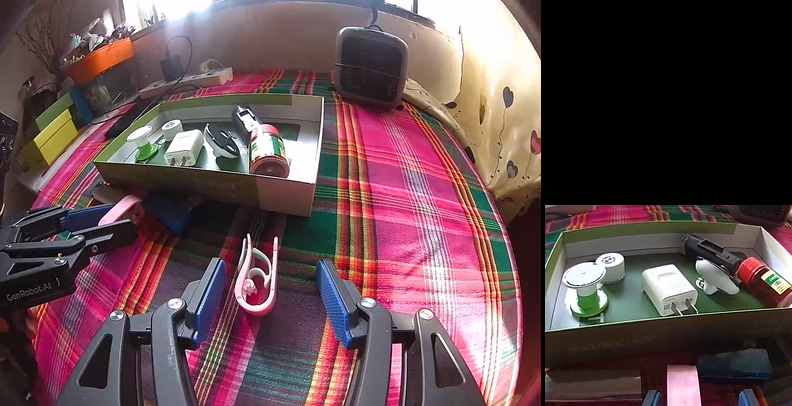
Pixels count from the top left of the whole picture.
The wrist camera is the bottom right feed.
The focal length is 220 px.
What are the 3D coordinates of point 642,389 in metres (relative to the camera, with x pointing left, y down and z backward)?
(0.017, 0.049, -0.125)

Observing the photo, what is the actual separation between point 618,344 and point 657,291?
0.056m

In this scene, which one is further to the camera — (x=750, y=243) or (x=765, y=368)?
(x=750, y=243)

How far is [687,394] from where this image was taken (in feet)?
0.363

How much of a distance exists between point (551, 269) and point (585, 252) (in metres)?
0.066

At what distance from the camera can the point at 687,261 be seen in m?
0.243

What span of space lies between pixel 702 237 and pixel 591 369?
0.195 metres

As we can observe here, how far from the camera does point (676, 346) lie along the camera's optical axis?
0.150 meters

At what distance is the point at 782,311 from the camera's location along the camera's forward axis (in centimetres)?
14.9

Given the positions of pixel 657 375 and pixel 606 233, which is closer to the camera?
pixel 657 375

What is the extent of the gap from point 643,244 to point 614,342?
0.480 feet

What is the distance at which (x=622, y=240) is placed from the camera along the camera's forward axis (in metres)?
0.239

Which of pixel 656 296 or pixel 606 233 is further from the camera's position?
pixel 606 233

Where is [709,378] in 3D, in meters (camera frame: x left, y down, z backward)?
(-0.025, 0.046, -0.133)

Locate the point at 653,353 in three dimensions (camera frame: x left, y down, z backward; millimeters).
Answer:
(11, 32, -150)

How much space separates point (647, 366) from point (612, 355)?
2.5 centimetres

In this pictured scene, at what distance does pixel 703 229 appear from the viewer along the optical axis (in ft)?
0.828

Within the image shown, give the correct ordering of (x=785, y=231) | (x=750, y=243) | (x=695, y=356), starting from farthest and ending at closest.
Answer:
(x=785, y=231) → (x=750, y=243) → (x=695, y=356)

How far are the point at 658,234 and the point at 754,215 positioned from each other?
21.3 centimetres

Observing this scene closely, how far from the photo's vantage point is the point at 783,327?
166 mm

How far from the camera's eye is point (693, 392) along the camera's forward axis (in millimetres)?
112

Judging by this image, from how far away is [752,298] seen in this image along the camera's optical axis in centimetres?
20.4

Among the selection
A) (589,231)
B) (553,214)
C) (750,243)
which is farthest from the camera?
(553,214)
